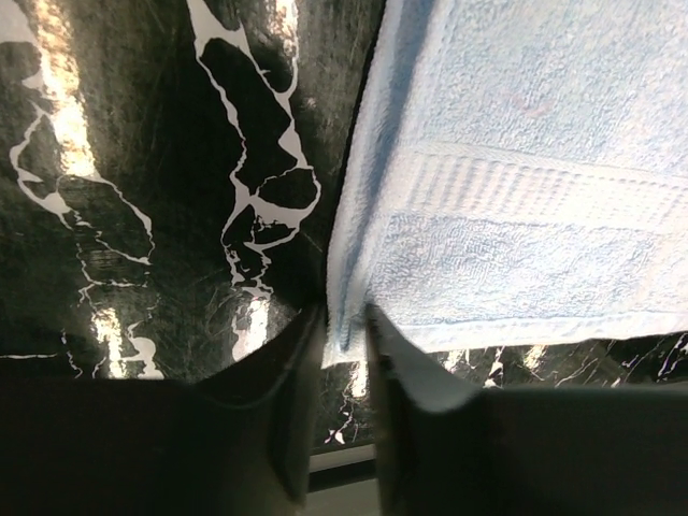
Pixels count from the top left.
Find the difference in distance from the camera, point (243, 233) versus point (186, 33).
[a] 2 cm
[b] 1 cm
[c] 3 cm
c
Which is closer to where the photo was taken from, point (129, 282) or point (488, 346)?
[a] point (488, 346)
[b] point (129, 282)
b
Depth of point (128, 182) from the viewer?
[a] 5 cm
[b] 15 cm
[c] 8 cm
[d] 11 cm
d
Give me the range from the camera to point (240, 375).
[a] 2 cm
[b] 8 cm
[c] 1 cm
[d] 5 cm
b
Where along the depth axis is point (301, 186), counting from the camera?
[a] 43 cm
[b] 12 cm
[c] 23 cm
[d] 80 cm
b
